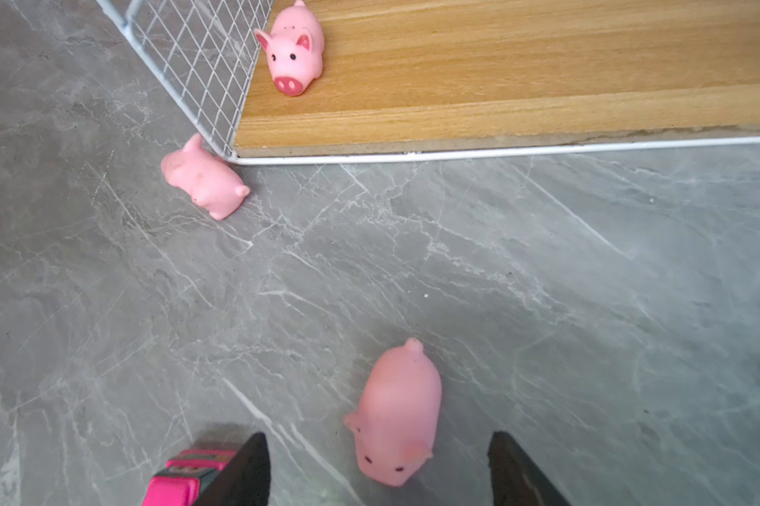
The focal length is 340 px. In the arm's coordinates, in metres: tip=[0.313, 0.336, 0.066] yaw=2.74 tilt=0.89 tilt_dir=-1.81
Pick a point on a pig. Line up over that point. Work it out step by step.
Pig: at (393, 418)
Going straight down, the gripper lands at: (389, 442)
Gap right in the picture ≈ 0.001 m
Gap up in the picture ≈ 0.007 m
Picture right, in the arm's axes = (cos(yaw), sin(yaw)) = (cos(2.74), sin(2.74)) = (-0.920, 0.391)
Picture up, in the arm's axes = (-sin(yaw), cos(yaw)) = (-0.391, -0.920)
Move = gap right × picture right + gap up × picture up = 0.001 × (-0.920, 0.391) + 0.007 × (-0.391, -0.920) = (-0.004, -0.006) m
Goal = tip + move = (0.313, 0.336) + (-0.004, -0.006) = (0.309, 0.330) m
Length of the move = √((-0.004)² + (-0.006)²) = 0.007 m
Lined up already (within 0.02 m)? 0.007 < 0.02, so yes
